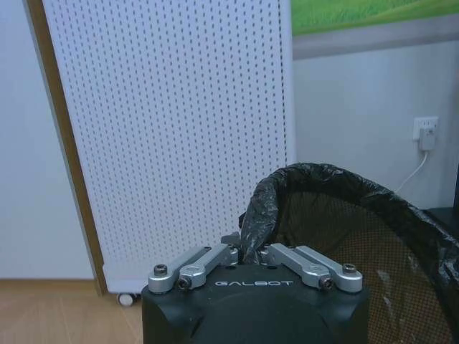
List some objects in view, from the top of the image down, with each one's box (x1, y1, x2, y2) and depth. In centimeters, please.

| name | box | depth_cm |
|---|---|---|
| white pegboard | [44, 0, 294, 292] | 65.5 |
| white wall outlet | [413, 117, 439, 140] | 105.3 |
| white power plug | [419, 126, 436, 152] | 104.2 |

